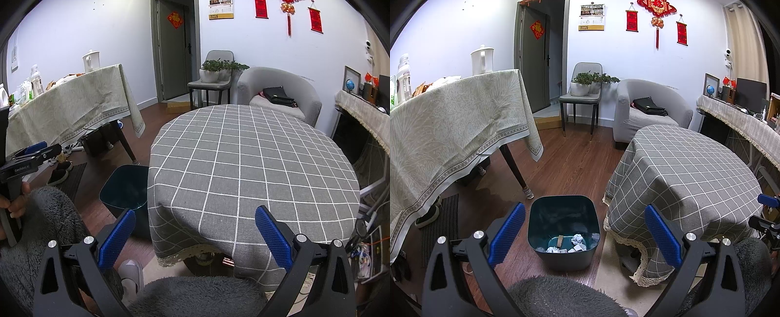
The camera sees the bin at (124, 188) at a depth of 0.67 metres.
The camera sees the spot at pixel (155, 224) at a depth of 0.23 metres.
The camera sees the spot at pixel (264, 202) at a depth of 0.17 metres.
